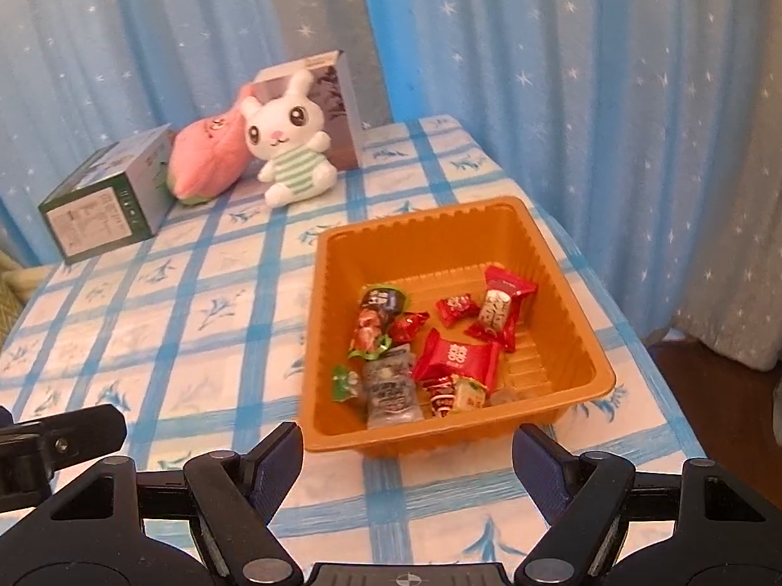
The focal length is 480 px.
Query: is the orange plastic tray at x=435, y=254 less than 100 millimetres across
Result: no
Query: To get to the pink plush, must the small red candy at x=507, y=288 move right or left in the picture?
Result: left
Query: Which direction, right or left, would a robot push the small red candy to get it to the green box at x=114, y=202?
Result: left
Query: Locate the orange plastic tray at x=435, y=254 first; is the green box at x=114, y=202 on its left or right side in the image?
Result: left
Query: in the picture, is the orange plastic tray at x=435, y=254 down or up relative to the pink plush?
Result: down
